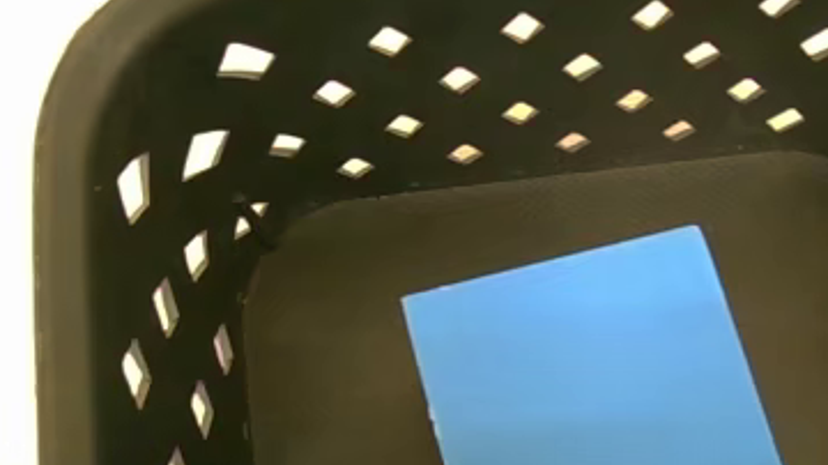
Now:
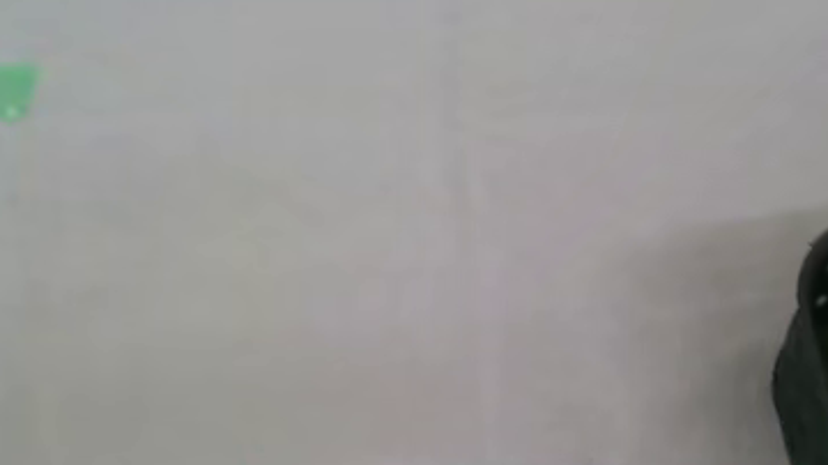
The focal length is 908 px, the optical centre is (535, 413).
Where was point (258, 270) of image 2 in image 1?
out of view
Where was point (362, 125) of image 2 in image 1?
out of view
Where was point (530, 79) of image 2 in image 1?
out of view
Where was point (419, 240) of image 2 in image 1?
out of view
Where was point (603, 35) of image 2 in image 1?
out of view
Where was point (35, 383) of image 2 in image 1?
out of view
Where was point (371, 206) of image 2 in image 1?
out of view
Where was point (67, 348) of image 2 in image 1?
out of view
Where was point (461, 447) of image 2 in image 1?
out of view
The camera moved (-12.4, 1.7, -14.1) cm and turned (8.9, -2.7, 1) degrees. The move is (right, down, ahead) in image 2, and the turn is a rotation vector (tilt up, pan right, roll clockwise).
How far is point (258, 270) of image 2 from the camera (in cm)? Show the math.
In image 1: out of view, so can't triangulate
Estimated depth ≈ 31.9 cm
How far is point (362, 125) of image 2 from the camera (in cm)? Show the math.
In image 1: out of view, so can't triangulate
Estimated depth ≈ 34.2 cm
